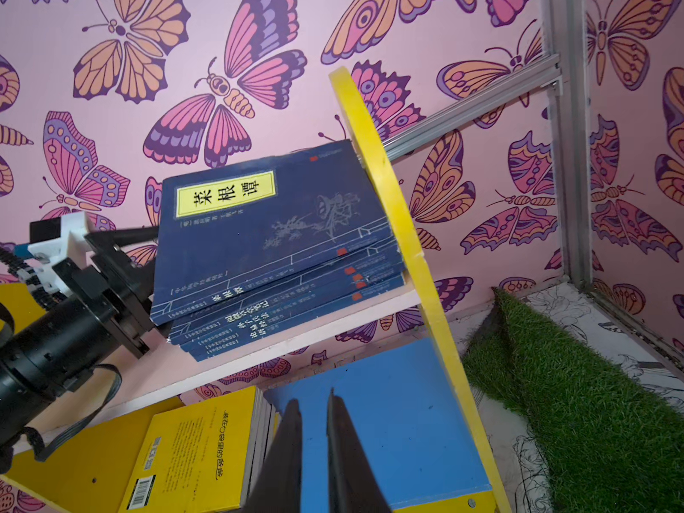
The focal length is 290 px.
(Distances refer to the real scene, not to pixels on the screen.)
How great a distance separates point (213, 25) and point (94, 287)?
0.425m

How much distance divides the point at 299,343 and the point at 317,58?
43.4 centimetres

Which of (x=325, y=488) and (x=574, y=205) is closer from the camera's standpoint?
(x=325, y=488)

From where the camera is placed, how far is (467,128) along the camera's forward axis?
0.520 meters

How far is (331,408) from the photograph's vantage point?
92mm

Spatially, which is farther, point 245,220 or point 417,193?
point 417,193

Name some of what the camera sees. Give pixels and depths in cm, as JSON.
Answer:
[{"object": "yellow book", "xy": [194, 448], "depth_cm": 41.5}]

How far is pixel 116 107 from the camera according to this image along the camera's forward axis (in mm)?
467

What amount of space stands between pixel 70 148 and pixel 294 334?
1.968ft

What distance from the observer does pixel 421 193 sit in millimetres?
572

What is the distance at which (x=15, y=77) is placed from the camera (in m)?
0.430

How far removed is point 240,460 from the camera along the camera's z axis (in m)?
0.379

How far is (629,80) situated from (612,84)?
0.078 ft

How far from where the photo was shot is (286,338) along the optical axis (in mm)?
215

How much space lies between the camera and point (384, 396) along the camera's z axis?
45.0 centimetres

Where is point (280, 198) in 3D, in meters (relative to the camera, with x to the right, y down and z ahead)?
(-0.049, -0.042, 0.220)

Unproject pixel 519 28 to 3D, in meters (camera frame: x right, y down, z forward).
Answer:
(0.263, -0.319, 0.455)

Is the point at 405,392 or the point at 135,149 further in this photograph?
the point at 135,149
